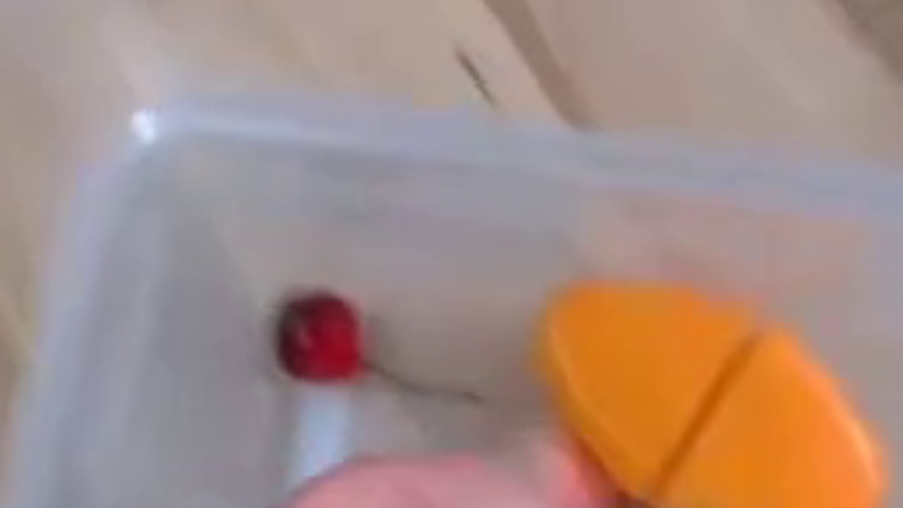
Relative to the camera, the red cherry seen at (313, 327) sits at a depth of 10.6 in.
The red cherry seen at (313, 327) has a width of 0.8 in.
